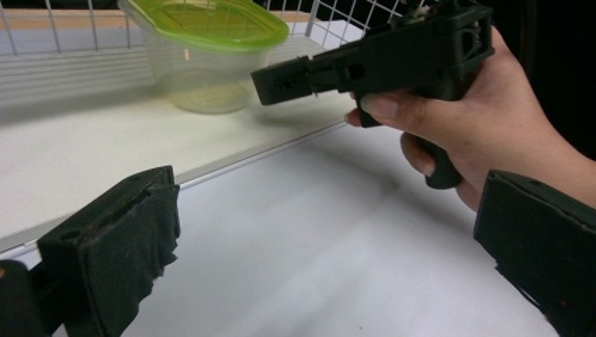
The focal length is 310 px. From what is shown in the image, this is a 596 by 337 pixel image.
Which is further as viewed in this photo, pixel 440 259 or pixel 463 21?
pixel 440 259

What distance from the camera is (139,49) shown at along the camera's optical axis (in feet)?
0.87

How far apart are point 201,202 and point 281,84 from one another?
3.49 inches

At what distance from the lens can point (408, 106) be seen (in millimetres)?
167

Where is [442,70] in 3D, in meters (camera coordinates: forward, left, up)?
(0.148, -0.071, 0.047)

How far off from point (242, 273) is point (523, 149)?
156 mm

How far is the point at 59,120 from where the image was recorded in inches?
7.14

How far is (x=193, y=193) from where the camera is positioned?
0.19 metres

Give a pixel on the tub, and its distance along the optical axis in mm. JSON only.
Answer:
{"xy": [204, 48], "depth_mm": 182}

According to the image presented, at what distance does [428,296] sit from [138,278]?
6.55 inches

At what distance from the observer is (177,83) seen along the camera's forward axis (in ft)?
0.68

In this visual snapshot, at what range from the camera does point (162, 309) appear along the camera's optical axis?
0.14 metres

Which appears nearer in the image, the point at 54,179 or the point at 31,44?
the point at 54,179

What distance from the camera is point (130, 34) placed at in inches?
10.67

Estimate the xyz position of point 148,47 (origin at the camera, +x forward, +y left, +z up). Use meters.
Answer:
(0.198, 0.097, 0.079)

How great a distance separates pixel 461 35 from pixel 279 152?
0.467 feet

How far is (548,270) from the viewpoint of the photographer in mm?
69

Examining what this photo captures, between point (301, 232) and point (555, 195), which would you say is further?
point (301, 232)
